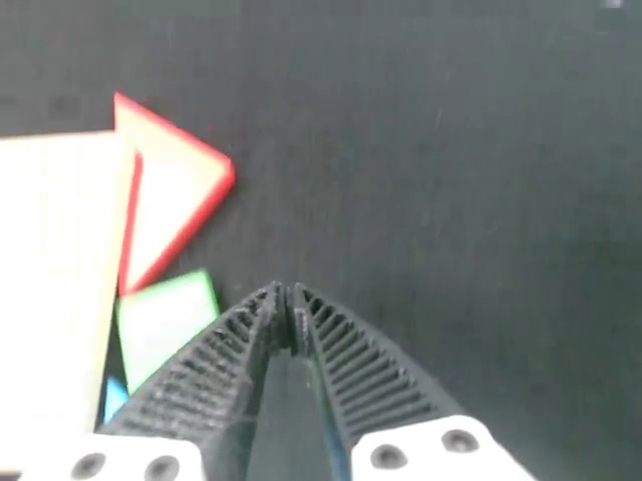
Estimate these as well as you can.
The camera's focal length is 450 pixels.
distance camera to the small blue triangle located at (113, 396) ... 6.4 in.
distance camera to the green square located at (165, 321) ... 6.8 in.
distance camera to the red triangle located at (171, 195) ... 7.6 in.
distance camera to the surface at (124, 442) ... 3.0 in.
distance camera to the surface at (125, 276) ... 7.1 in.
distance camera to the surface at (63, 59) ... 9.2 in.
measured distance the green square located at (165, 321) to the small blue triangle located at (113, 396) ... 1.2 in.
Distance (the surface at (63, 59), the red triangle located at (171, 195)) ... 4.2 in.
